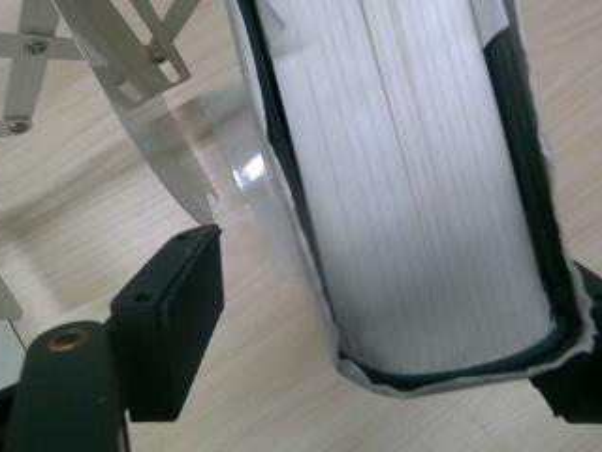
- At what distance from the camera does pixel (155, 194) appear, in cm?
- 27.0 centimetres from the camera.
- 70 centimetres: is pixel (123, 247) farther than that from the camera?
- no
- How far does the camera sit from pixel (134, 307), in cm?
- I'd say 6.9 centimetres.
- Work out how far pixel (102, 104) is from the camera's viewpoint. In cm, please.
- I'd say 27.4 centimetres.
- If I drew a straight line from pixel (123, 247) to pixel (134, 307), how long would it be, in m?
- They're about 0.217 metres apart.
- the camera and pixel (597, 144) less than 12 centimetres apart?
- no
